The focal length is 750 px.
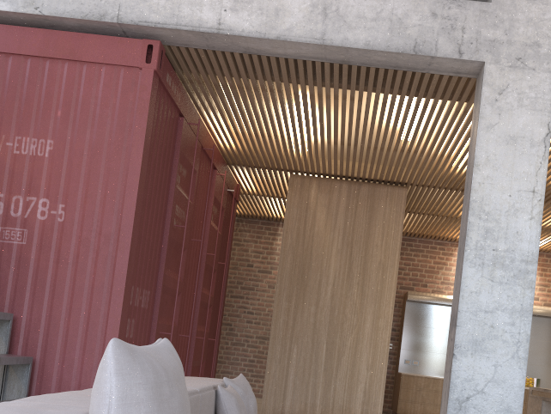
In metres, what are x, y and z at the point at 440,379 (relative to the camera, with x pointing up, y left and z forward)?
(-2.74, -2.65, 11.71)

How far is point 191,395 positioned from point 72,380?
2.82 metres

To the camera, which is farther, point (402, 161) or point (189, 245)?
point (402, 161)

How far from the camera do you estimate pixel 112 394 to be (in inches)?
63.4

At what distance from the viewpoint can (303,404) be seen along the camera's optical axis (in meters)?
8.99

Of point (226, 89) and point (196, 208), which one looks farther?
point (196, 208)

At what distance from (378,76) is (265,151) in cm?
311

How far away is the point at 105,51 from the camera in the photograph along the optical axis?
5.94m

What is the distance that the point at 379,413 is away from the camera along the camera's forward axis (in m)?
8.90

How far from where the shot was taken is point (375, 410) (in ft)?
29.2

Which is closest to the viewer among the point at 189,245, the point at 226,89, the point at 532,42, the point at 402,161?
the point at 532,42

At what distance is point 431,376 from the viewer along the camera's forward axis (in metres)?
11.7

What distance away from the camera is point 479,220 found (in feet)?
17.6

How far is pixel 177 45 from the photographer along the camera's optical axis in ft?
20.1

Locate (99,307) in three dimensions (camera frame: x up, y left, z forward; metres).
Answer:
(-0.74, 1.30, 5.58)

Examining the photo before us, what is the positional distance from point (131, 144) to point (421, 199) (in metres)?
5.53

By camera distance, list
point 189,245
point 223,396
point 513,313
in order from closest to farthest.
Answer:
1. point 223,396
2. point 513,313
3. point 189,245

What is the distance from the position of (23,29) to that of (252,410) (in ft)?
11.9

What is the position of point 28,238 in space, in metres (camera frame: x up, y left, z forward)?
(-0.24, 1.83, 5.73)

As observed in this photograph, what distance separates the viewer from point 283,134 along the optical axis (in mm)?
8121

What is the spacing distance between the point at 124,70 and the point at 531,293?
3432 mm

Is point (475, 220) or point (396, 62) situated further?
point (396, 62)

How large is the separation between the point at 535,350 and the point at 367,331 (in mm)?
4641
